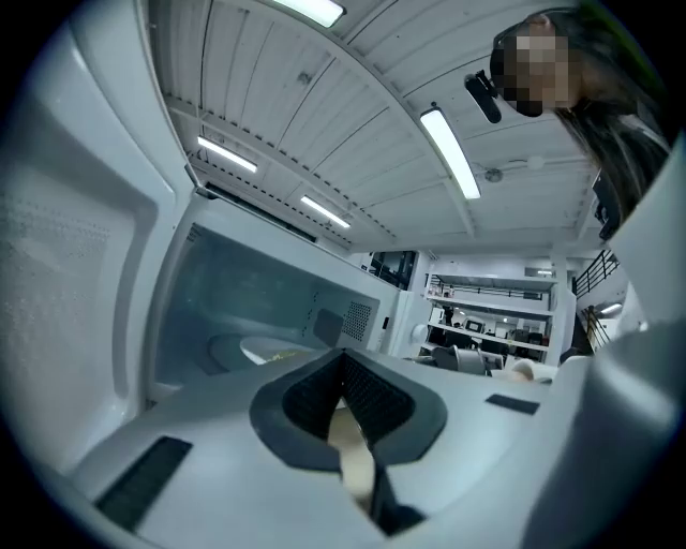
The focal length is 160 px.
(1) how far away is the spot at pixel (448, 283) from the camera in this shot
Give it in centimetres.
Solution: 274.4 centimetres.
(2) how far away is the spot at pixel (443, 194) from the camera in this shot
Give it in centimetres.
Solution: 206.4 centimetres.
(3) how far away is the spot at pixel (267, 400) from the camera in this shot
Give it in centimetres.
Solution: 4.9 centimetres.
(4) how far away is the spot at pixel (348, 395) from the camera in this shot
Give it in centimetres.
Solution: 9.3 centimetres.
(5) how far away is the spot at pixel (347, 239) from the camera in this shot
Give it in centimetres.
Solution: 444.4 centimetres.
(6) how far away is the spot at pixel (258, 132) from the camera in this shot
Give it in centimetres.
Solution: 179.0 centimetres.
